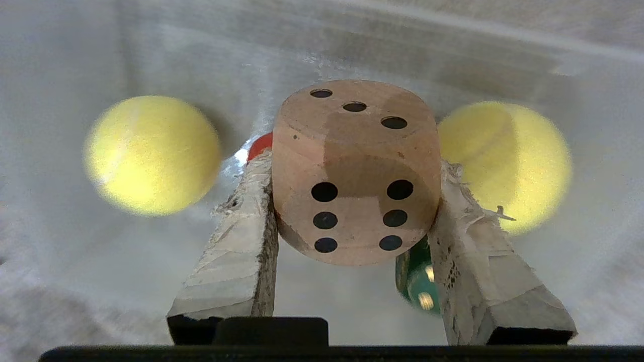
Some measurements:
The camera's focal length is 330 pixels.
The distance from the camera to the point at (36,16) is 19.0 cm.
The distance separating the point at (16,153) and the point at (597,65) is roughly 37.7 cm.
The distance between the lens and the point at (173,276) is 28.1 cm.
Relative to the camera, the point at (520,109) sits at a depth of 13.4 cm.
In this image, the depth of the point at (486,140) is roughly 13.2 cm.
